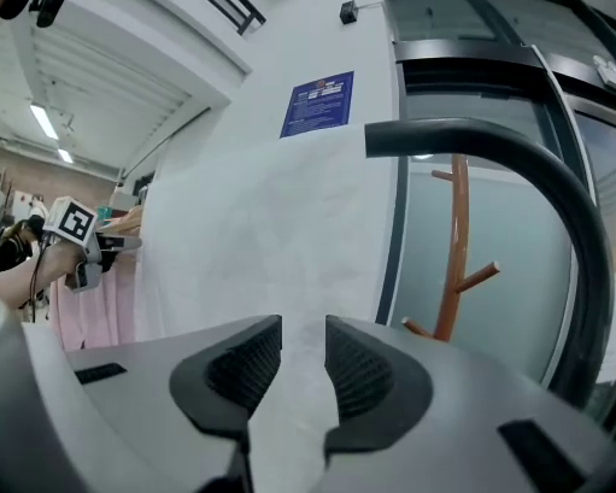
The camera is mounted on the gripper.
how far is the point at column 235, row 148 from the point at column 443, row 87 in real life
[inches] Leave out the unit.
49.1
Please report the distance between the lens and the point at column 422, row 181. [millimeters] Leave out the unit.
727
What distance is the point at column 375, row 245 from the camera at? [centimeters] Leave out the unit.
47.2
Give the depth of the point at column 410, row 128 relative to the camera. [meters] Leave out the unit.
0.089
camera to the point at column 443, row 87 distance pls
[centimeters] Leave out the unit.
67.6
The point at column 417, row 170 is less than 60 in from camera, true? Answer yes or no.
Yes.
